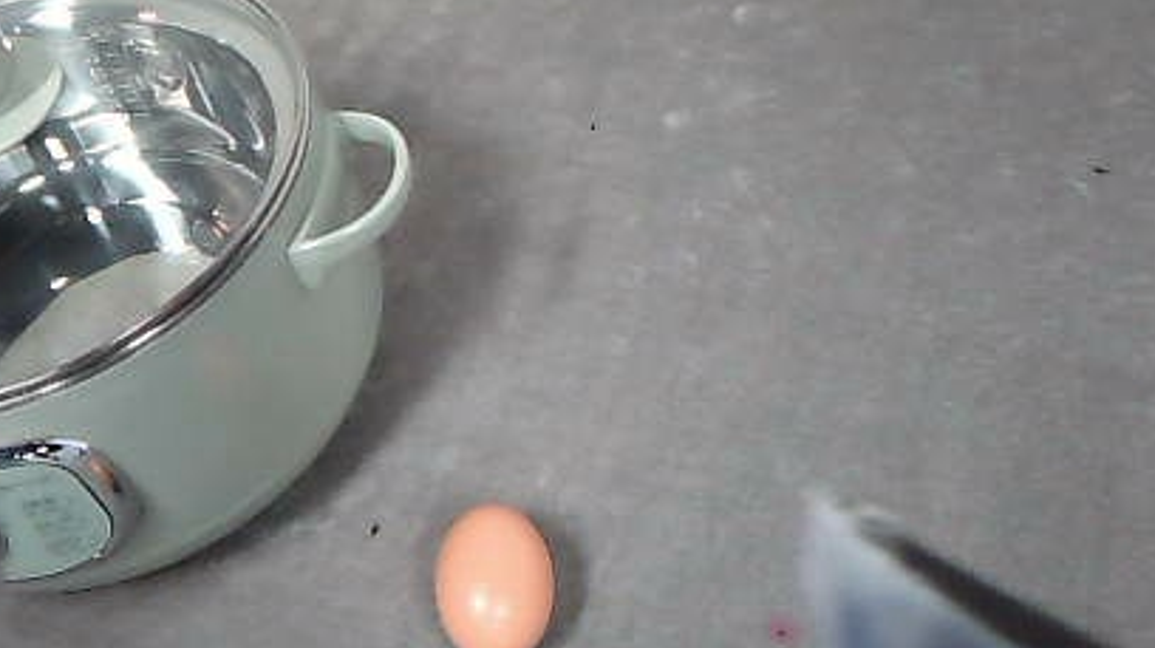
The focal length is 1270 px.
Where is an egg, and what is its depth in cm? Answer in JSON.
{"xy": [493, 584], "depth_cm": 44.1}
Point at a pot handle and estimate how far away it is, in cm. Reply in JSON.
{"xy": [315, 253], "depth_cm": 44.7}
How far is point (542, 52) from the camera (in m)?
0.659
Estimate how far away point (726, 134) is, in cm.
59.9
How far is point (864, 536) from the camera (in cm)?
12.4
